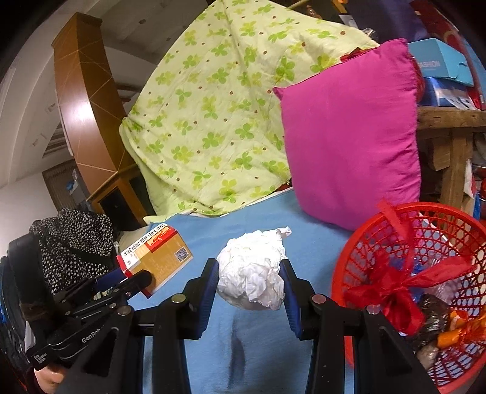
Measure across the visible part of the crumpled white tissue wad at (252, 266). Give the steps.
Real size ≈ 4.0 cm
Endpoints: (218, 263), (279, 269)
Size in pixels = sqrt((279 - 218)^2 + (269 - 263)^2) = 61 px
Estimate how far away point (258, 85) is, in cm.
66.8
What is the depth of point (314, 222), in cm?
48.3
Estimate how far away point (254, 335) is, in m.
0.27
